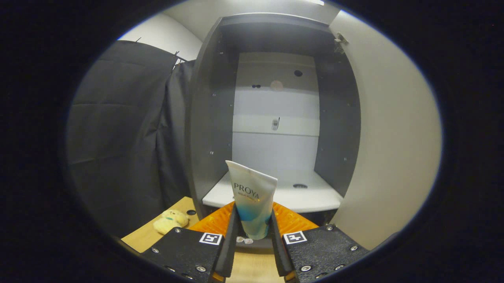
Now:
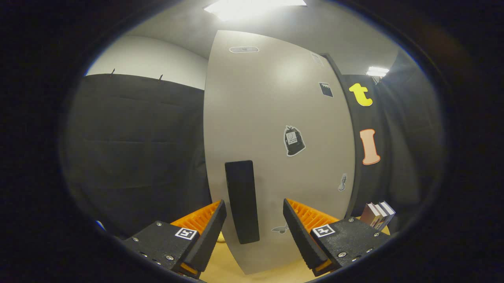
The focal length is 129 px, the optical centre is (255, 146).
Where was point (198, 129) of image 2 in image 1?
[154, 92]
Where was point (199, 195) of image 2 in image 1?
[147, 170]
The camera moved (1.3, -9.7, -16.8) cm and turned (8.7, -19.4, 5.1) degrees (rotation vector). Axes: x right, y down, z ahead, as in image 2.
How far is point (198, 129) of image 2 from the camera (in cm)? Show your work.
Same point in image 1: (154, 92)
Lens distortion: too large to triangulate
Depth ≈ 103.4 cm
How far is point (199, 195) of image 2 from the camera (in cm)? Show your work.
Same point in image 1: (147, 170)
Lens distortion: too large to triangulate
Depth ≈ 92.8 cm
